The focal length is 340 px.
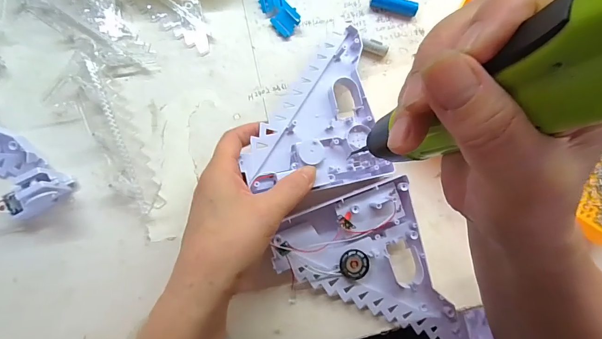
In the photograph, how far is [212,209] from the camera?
0.238 metres

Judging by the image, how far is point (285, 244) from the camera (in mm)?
288

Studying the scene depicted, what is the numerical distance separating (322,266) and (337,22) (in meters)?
0.245

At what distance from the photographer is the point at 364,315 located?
0.314 metres

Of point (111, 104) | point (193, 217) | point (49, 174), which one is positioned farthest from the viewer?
point (111, 104)

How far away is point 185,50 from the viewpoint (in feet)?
1.119

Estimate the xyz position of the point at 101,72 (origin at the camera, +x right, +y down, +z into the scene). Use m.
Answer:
(-0.185, -0.090, 0.321)

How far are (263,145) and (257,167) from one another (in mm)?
20

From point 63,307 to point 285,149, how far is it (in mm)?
233

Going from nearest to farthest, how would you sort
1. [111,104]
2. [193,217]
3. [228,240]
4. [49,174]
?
[228,240]
[193,217]
[49,174]
[111,104]

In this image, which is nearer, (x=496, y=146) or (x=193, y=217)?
(x=496, y=146)

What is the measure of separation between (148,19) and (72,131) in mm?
130

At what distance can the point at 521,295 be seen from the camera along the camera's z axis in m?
0.213

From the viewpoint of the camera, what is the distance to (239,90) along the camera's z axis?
33.9cm

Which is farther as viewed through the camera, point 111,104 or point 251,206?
point 111,104

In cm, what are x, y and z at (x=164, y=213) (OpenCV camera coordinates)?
(-12.5, 4.0, 31.8)

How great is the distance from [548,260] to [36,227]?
389 millimetres

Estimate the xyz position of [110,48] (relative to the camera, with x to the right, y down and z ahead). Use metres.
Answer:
(-0.181, -0.115, 0.328)

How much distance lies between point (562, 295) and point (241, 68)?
31.0cm

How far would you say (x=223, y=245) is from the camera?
8.80 inches

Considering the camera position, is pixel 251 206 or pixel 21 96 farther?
pixel 21 96

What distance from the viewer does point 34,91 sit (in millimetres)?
327

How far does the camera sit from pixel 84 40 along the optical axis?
32.5 cm
